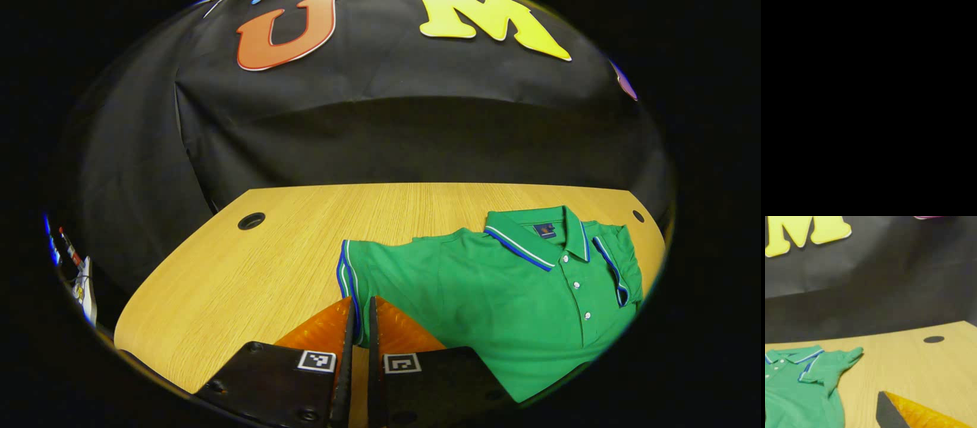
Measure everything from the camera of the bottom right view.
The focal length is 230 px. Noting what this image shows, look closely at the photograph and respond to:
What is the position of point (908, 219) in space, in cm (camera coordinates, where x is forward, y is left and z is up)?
(61.5, -12.9, 34.1)

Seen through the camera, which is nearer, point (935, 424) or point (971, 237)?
point (935, 424)

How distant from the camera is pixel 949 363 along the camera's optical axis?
16.51 inches

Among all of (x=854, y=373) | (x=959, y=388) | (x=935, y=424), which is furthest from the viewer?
(x=854, y=373)

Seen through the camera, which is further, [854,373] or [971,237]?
[971,237]

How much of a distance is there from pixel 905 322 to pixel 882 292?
132 mm

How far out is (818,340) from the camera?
77.2 centimetres

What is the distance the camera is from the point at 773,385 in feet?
1.267

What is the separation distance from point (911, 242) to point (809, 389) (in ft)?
1.756

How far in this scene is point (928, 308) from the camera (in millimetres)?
704

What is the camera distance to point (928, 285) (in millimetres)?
680

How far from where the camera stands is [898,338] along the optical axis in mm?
624

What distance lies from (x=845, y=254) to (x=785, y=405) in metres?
0.539

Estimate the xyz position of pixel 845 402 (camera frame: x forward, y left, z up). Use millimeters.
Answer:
(327, 33, -142)

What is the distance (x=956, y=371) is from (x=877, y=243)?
0.477 m

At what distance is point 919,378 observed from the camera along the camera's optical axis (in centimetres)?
38.3

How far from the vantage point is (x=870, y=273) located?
2.253 feet

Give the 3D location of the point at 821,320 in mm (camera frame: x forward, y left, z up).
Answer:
(751, 167, 6)

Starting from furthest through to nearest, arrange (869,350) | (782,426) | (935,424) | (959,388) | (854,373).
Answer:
(869,350) > (854,373) > (959,388) > (782,426) > (935,424)

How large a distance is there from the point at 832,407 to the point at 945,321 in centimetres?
52.1

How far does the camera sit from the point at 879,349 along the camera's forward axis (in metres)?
0.562

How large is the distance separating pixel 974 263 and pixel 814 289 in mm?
528

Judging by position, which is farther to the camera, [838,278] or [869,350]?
[838,278]
